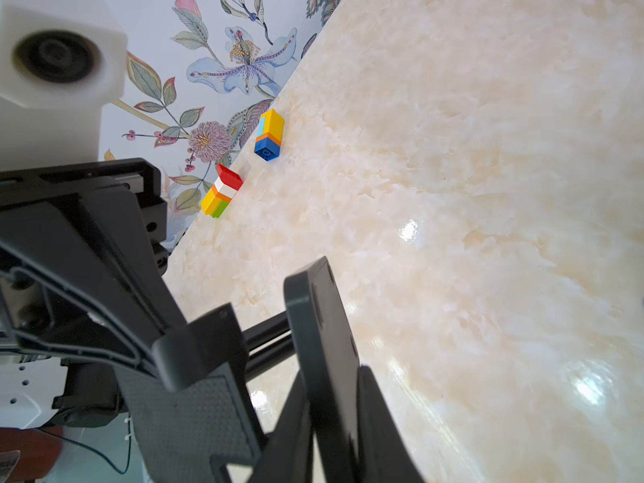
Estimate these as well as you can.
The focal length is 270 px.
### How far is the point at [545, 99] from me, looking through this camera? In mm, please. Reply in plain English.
244 millimetres or so.

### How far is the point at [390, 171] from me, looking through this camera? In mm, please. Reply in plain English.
330 millimetres or so.

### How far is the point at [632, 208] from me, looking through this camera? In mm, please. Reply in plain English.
188 millimetres or so.

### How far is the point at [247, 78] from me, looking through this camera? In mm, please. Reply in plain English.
568 millimetres or so.

